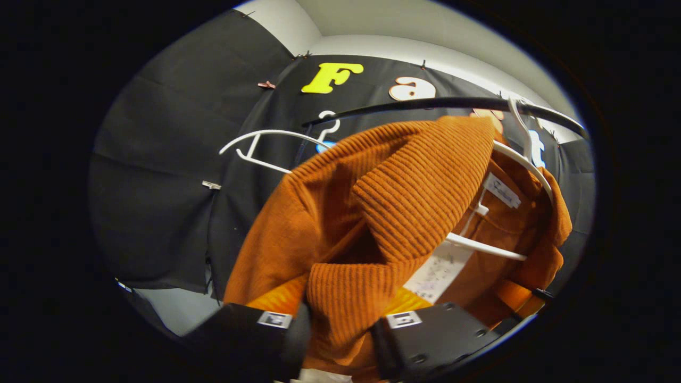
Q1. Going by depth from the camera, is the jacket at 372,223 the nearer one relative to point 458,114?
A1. Yes

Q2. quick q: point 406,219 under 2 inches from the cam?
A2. No

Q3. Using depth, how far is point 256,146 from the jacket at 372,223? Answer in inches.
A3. 35.6 inches

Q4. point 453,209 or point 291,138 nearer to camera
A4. Point 453,209

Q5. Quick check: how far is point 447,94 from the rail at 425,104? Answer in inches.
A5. 28.6 inches

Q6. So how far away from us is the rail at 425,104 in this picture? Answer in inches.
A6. 7.1 inches

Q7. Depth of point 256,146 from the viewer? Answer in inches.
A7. 31.3 inches

